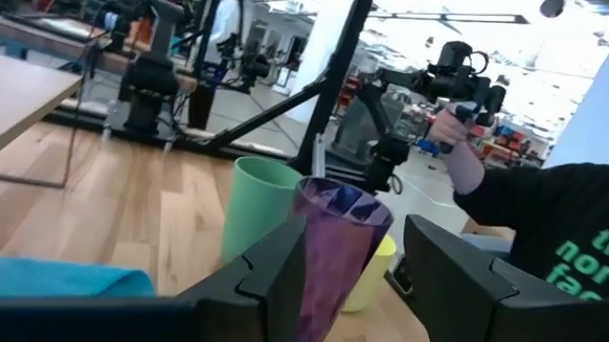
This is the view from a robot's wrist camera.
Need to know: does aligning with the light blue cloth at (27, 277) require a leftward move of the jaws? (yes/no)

Yes

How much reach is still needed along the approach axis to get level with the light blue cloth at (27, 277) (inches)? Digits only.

5.0

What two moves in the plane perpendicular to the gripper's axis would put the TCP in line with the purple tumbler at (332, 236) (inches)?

0.4 to the left, 3.3 down

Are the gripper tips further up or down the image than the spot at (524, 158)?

Down

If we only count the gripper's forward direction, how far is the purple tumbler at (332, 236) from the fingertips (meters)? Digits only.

0.136

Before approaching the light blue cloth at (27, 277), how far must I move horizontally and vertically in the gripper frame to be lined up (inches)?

10.0 to the left, 4.6 down

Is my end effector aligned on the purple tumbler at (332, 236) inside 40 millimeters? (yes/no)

No

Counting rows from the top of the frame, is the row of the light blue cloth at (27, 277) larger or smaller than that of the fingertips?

Larger

